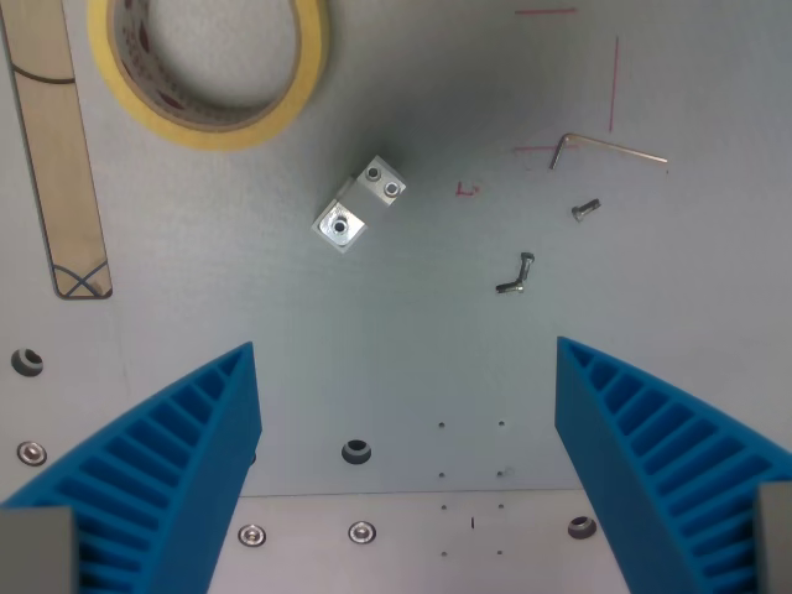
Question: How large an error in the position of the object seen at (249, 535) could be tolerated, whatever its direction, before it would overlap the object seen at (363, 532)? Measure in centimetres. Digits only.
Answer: 5.2

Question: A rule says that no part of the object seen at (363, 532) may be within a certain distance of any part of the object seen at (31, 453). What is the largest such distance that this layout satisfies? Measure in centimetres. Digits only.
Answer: 19.1

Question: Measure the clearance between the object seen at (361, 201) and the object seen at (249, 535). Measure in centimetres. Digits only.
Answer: 20.3

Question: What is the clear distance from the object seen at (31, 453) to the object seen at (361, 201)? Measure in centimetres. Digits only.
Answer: 22.6

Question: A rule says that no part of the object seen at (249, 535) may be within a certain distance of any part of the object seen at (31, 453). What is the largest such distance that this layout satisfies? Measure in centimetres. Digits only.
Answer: 12.5

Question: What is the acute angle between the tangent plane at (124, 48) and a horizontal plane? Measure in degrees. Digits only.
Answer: 89

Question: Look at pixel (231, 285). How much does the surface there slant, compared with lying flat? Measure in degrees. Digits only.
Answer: 0

